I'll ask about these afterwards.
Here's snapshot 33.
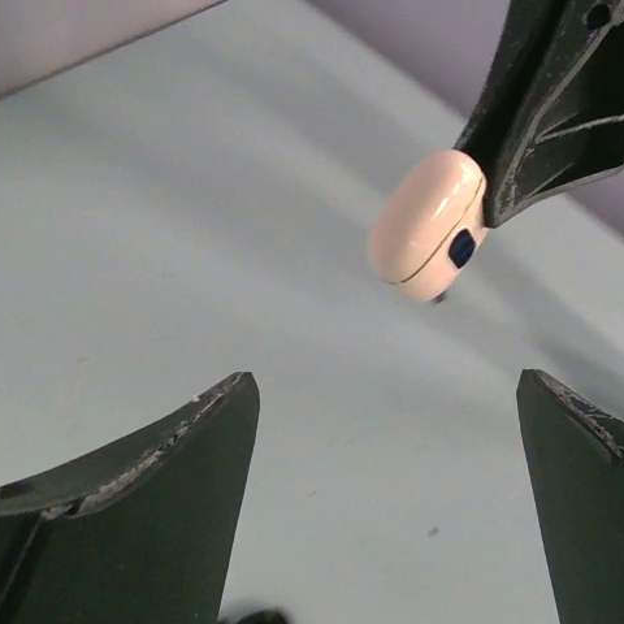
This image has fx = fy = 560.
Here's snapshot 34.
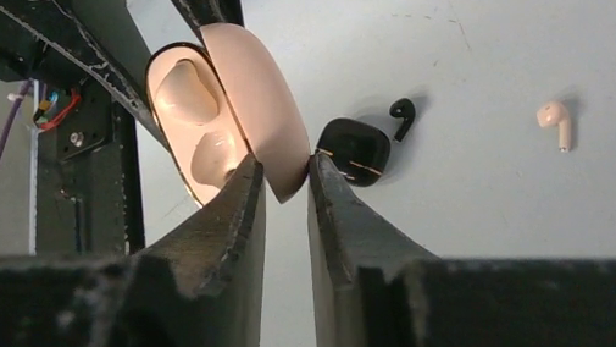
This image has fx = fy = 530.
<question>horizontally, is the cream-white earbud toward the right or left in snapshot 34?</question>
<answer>Left</answer>
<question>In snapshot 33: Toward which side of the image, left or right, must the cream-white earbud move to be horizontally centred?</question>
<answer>Left</answer>
